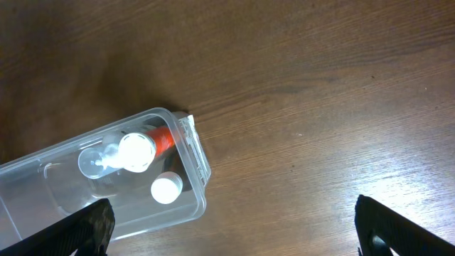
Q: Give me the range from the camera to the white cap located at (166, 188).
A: Somewhere near 24.2 cm.
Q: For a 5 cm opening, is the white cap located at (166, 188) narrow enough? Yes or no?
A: yes
